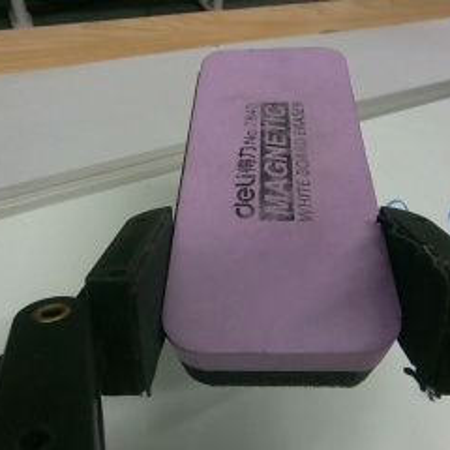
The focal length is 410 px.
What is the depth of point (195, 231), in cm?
8.9
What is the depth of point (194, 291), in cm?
8.3
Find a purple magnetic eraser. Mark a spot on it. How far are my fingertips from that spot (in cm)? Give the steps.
Where the fingertips would meet: pixel (273, 248), depth ≈ 11.2 cm
Purple magnetic eraser: pixel (282, 304), depth ≈ 8.0 cm
Ahead = object depth − fingertip depth = 8.0 − 11.2 = -3.2 cm
Right of the fingertips ≈ -0.1 cm
Down from the fingertips ≈ 0.9 cm
Distance = √(ahead² + right² + down²) = √((-3.2)² + (-0.1)² + 0.9²) = 3.3 cm
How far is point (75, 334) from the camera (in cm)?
6.2
